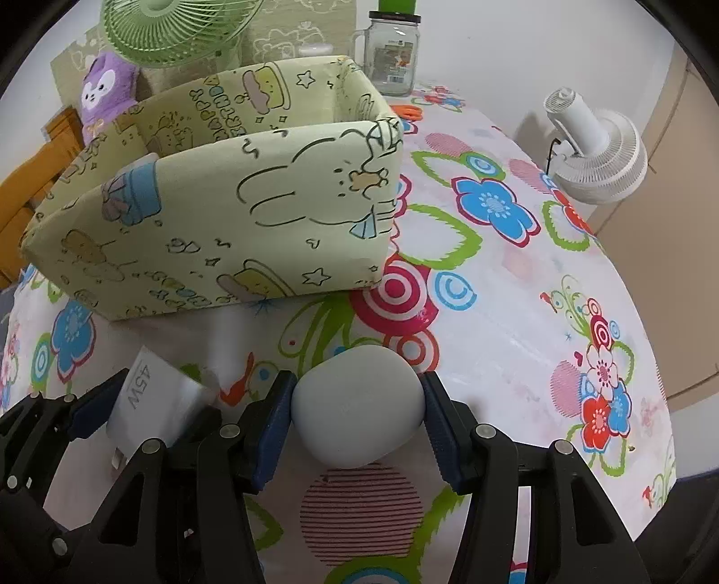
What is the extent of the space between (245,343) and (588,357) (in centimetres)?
22.2

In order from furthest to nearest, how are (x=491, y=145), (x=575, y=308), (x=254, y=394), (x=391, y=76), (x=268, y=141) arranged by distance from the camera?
(x=391, y=76), (x=491, y=145), (x=575, y=308), (x=254, y=394), (x=268, y=141)

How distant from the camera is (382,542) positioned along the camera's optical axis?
0.096 meters

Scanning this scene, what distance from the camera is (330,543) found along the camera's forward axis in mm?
95

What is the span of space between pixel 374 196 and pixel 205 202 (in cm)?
6.0

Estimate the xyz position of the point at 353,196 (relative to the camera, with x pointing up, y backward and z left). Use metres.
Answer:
(0.040, -0.094, 0.001)

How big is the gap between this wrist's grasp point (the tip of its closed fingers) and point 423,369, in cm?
3.5

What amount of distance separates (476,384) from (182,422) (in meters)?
0.146

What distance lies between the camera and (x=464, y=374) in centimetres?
13.7

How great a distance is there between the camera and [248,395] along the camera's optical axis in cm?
12.8

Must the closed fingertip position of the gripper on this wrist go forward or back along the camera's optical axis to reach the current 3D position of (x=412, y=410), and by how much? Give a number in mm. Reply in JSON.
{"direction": "back", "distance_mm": 30}

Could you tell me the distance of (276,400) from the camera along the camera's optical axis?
94 millimetres

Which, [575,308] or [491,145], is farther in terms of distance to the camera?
[491,145]

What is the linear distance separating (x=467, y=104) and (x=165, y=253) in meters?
0.462

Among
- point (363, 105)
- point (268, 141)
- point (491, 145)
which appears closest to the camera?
point (268, 141)

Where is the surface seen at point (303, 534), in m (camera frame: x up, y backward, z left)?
(-0.107, -0.097, 0.026)

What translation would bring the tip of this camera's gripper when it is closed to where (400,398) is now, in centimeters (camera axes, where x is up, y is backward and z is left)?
(0.2, 2.9, -1.5)

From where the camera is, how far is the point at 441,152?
0.784ft

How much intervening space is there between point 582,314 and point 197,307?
26.0 cm

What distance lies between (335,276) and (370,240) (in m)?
0.028

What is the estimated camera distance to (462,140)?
25.9cm

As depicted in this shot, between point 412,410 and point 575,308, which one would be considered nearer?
point 412,410

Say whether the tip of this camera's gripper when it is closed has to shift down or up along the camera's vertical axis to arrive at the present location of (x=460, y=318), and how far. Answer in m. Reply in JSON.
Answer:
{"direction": "up", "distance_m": 0.030}

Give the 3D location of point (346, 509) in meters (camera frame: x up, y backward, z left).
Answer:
(-0.094, -0.104, 0.005)

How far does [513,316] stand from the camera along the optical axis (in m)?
0.154

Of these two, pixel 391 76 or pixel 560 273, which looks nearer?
pixel 560 273

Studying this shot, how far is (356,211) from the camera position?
10.1cm
